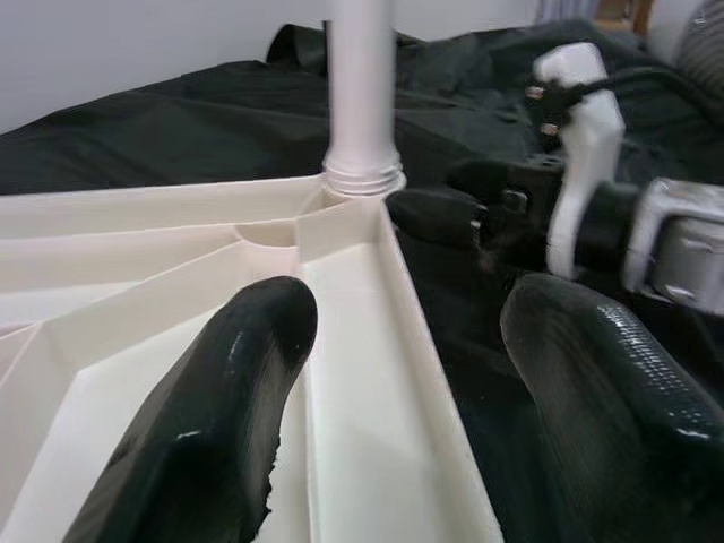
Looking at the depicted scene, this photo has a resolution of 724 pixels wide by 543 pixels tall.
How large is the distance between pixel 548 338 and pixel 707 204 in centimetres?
18.0

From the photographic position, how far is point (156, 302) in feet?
0.830

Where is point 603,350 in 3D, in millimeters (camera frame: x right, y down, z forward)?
(35, 11, 67)

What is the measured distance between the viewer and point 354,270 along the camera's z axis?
30.0cm

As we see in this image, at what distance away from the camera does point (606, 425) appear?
6.3cm

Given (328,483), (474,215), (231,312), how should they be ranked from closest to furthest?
(231,312)
(328,483)
(474,215)

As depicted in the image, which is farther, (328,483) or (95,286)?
(95,286)

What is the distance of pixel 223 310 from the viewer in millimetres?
79

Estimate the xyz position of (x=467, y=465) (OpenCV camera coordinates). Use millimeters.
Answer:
(39, 74, 174)

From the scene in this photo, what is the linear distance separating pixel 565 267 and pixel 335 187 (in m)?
0.153

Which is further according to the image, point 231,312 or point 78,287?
point 78,287

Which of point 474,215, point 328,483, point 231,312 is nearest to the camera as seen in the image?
point 231,312

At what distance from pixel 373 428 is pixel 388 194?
15.9 cm

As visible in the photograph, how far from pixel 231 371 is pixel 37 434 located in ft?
0.672

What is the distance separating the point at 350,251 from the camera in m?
0.316

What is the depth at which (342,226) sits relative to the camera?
1.010 feet

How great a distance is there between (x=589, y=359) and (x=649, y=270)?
0.189 m

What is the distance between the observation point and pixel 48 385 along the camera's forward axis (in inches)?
8.65

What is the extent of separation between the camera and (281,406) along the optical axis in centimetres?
8.3

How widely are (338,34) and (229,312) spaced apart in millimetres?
255

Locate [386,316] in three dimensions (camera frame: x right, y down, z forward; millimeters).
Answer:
(12, 26, 267)

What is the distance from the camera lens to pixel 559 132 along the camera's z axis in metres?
0.220

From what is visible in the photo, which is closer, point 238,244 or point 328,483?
point 328,483
